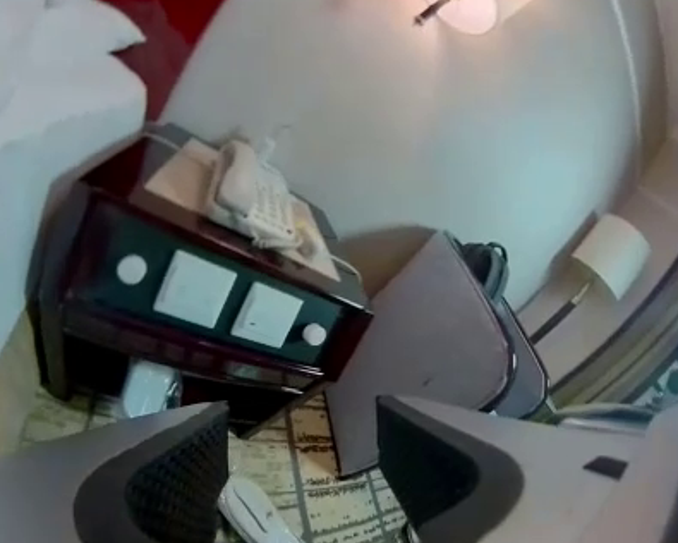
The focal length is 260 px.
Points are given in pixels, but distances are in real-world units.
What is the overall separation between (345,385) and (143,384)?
65.9 cm

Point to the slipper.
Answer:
(263, 528)

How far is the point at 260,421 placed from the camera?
1.838 ft

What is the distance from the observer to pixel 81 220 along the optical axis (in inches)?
8.59

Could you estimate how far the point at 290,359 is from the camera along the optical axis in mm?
434

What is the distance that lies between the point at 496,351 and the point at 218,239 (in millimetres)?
635

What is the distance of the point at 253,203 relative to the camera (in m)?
0.367

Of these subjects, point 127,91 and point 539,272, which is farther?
point 539,272

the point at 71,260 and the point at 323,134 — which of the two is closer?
the point at 71,260

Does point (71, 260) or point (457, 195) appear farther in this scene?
point (457, 195)

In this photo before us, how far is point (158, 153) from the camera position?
370mm

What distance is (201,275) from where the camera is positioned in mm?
315

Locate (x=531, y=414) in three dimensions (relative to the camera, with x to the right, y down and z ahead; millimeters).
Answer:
(817, 589, 904)

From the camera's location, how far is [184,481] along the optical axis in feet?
0.204

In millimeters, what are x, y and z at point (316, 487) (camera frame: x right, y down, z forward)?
(-48, 639, 642)

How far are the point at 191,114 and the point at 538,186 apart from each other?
1410 millimetres

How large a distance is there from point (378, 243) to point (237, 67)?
0.735 meters

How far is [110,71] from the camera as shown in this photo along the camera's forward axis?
288 mm
